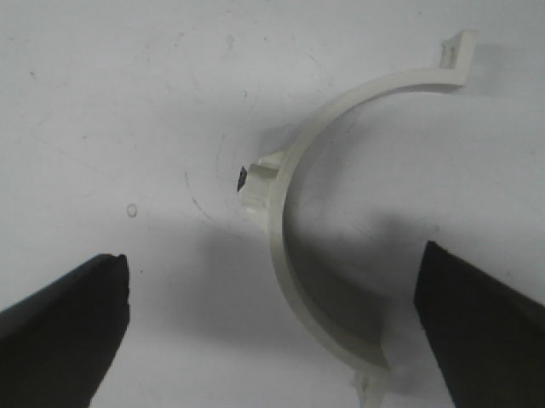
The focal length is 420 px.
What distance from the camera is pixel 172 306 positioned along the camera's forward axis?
0.18 meters

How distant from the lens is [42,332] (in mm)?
78

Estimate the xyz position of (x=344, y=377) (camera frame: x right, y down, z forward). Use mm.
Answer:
(31, 84, 182)

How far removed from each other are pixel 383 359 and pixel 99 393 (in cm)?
12.7

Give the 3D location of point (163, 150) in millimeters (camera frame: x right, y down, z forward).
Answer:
(-47, -15, 181)

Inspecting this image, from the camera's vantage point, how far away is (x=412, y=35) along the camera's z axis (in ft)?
0.56

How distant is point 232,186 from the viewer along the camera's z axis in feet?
0.59

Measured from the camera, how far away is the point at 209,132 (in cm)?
17.9

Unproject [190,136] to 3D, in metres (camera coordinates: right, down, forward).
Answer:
(-0.036, -0.021, 0.180)

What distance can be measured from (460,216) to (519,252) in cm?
2.9

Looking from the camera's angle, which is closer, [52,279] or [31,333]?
[31,333]

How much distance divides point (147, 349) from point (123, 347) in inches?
0.44

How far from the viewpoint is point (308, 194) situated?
0.18 meters

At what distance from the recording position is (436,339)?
108 mm

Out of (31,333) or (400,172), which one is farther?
(400,172)

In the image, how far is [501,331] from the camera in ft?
0.27

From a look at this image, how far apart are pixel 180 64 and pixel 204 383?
14.0 centimetres

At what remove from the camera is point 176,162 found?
181 millimetres

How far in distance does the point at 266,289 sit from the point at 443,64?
4.69 inches

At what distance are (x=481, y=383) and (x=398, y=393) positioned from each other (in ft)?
0.35

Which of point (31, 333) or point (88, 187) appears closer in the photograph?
point (31, 333)
